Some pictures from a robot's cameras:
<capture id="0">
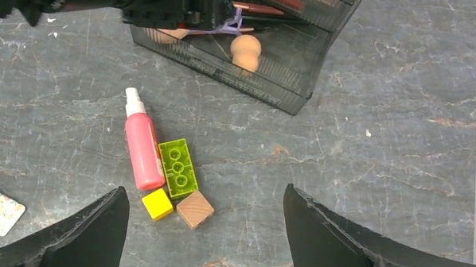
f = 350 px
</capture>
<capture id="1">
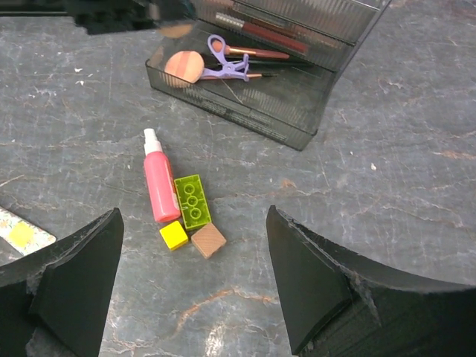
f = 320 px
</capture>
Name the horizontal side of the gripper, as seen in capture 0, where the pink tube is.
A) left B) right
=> A) left
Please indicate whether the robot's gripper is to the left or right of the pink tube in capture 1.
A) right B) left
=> A) right
